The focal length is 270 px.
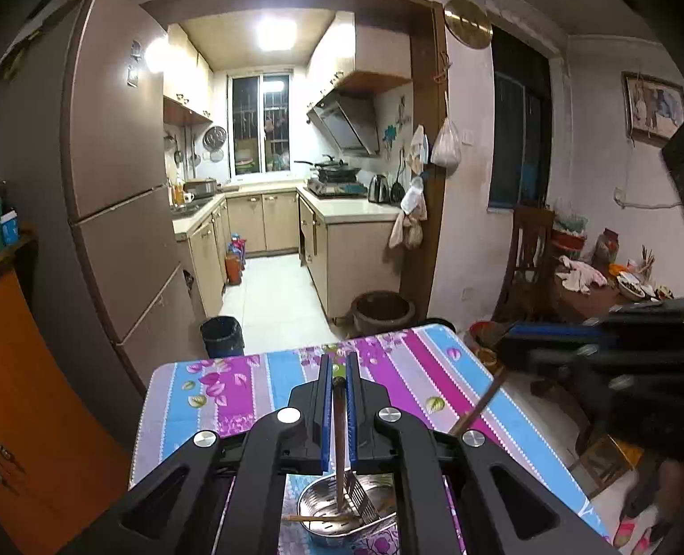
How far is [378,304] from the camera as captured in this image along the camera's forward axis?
1784 mm

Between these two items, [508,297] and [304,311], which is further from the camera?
[304,311]

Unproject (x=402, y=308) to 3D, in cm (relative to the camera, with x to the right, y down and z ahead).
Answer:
(38.0, 19.3, 169.2)

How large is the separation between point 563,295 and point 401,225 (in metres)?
0.96

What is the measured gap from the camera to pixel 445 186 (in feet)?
4.39

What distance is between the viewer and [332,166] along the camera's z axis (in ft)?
7.02

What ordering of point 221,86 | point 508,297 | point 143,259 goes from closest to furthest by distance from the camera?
point 143,259 < point 508,297 < point 221,86

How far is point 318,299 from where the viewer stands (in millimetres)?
2305

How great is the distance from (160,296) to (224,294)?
156.7 cm

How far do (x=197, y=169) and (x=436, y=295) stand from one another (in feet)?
9.65

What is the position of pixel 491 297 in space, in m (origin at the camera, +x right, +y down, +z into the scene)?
(1.118, 0.138, 1.835)

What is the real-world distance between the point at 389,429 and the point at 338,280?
5.593 feet

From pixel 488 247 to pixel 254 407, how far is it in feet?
5.50

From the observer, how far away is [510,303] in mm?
1743

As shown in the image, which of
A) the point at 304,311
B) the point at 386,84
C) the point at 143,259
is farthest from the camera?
the point at 304,311

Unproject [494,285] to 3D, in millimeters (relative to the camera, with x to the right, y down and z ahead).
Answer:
(1115, 47, 1794)

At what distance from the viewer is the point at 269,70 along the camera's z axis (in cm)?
253.6

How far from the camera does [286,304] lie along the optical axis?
7.298 feet

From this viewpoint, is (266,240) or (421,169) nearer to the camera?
(421,169)

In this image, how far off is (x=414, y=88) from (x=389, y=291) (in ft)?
4.52

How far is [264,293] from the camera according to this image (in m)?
2.39

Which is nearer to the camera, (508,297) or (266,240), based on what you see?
(508,297)

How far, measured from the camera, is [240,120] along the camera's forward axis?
2.81 meters
